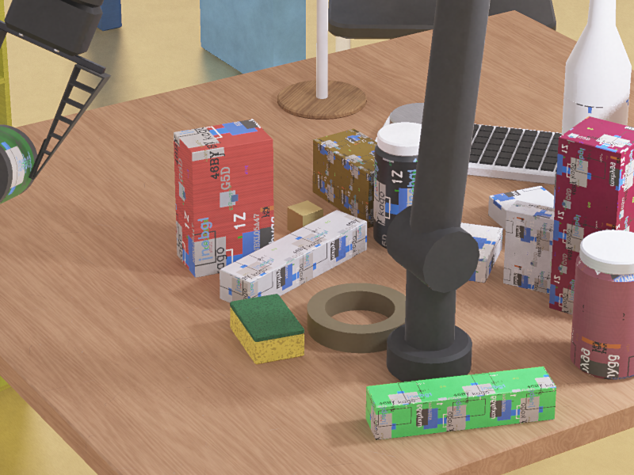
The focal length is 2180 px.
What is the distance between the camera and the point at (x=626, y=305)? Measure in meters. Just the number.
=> 2.22
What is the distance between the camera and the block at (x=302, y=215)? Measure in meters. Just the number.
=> 2.54
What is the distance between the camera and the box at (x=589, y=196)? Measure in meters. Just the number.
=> 2.32
